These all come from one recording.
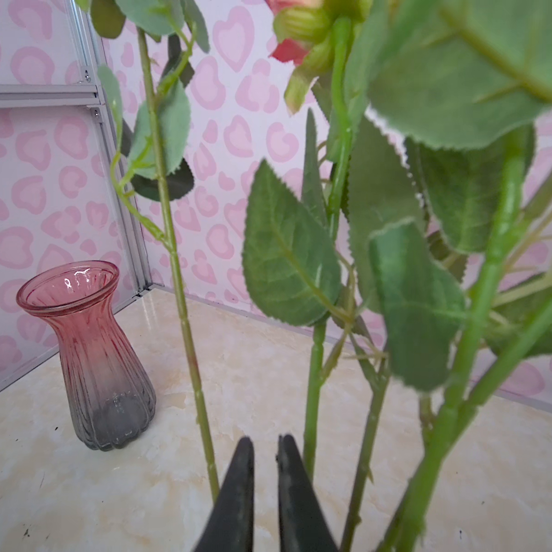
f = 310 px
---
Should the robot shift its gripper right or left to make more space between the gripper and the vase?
right
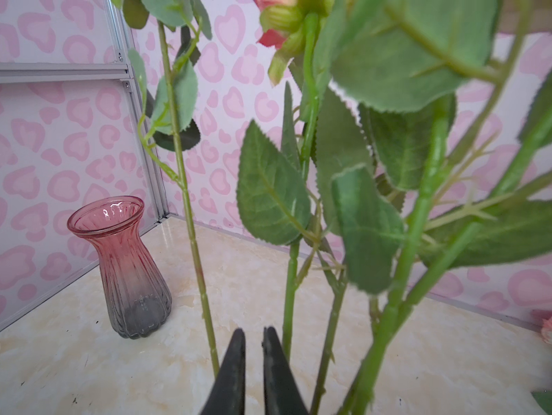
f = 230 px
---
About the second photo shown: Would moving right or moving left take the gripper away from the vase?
right
